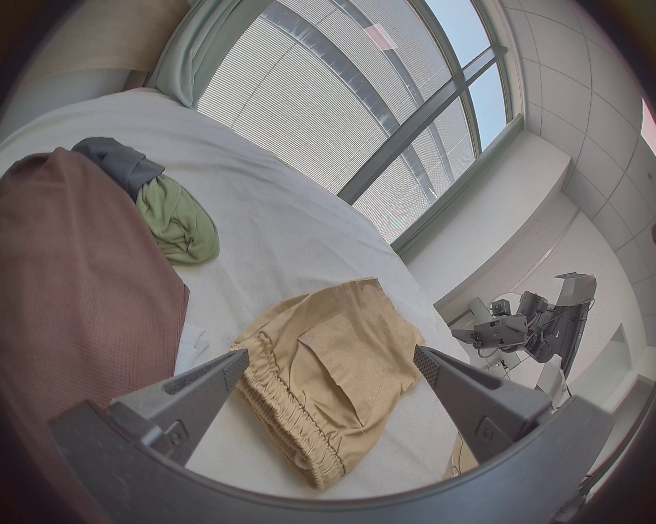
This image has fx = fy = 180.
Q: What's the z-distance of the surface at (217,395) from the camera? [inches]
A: It's roughly 2.2 in from the lens.
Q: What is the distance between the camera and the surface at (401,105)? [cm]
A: The surface at (401,105) sits about 106.8 cm away.
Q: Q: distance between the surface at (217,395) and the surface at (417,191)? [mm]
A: Roughly 2092 mm in a straight line.
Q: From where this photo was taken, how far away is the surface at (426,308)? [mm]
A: 829 mm, roughly.
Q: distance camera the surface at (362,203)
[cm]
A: Roughly 159.7 cm from the viewpoint.
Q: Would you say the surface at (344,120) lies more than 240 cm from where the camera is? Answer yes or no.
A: no
